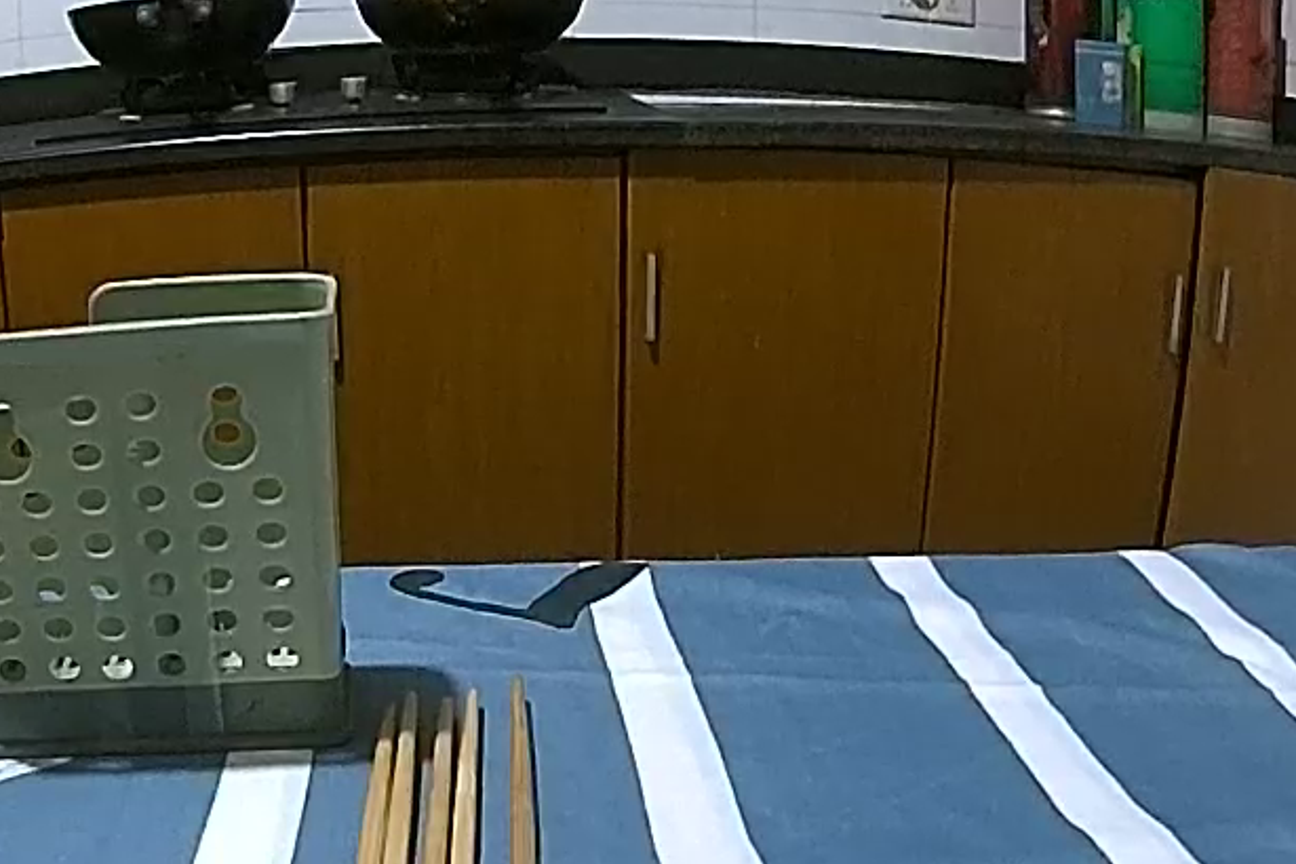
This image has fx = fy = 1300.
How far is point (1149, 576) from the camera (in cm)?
56.2
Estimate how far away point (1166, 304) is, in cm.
159.0
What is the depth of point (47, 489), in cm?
37.7
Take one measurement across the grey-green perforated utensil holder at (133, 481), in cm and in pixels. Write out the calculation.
Physical size ≈ 15.8 cm
Edge pixels: (116, 282), (135, 751)
Size in the image = sqrt((135 - 116)^2 + (751 - 282)^2) = 469 px
